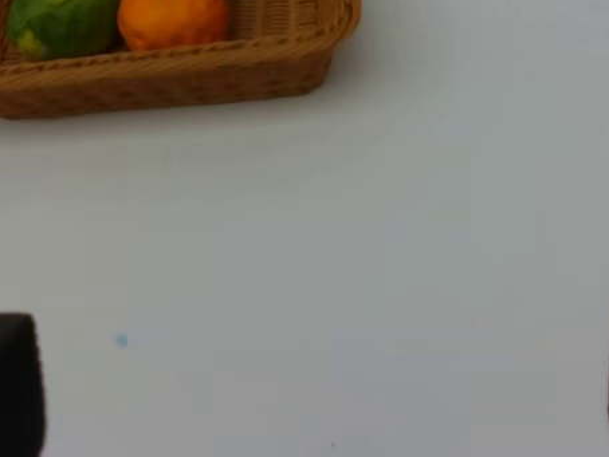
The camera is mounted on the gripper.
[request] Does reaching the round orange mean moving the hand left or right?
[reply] left
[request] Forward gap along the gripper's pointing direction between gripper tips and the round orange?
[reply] 42.5 cm
